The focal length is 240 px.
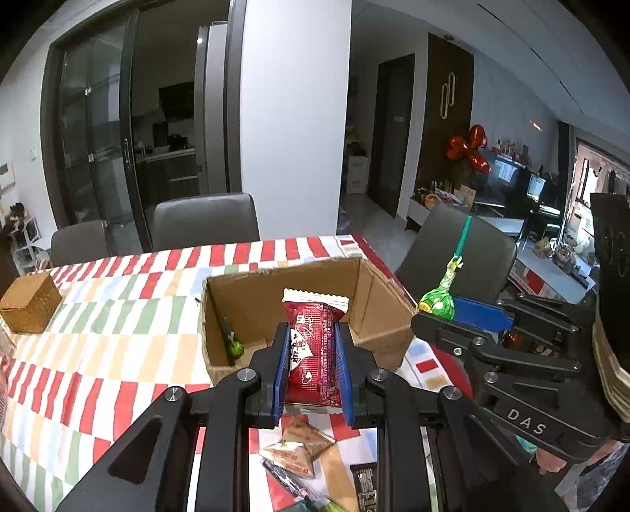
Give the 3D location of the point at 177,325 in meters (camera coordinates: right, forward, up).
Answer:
(-0.261, 0.410, -0.111)

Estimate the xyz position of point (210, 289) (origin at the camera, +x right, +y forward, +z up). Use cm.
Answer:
(-13.4, 29.9, -2.9)

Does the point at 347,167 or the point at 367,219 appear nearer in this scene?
the point at 367,219

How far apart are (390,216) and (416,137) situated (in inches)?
42.74

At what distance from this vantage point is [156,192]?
2.854 meters

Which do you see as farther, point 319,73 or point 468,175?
point 468,175

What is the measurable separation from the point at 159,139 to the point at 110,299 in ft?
11.393

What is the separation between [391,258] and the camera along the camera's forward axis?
81.86 inches

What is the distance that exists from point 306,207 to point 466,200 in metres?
1.919

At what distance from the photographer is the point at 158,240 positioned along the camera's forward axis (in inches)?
27.62

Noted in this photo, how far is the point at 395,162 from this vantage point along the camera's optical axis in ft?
8.908

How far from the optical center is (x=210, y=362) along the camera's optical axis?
0.638ft

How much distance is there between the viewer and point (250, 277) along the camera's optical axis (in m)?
0.314

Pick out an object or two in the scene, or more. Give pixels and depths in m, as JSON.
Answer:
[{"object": "red packet", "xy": [315, 355], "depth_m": 0.104}, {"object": "counter", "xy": [118, 323], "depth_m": 0.387}, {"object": "box", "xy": [378, 292], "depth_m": 0.331}]

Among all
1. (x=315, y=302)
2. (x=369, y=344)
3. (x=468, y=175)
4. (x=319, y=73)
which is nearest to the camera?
(x=315, y=302)

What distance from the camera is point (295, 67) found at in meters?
0.967

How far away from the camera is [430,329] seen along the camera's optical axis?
0.129 metres

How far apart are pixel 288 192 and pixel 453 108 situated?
2.045 metres
